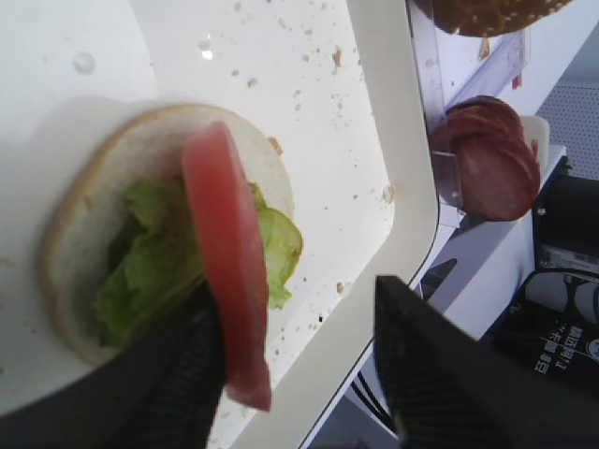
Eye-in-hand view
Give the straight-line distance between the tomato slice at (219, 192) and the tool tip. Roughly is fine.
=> Roughly 0.04m.
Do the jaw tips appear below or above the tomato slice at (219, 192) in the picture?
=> Below.
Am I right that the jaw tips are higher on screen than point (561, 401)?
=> Yes.
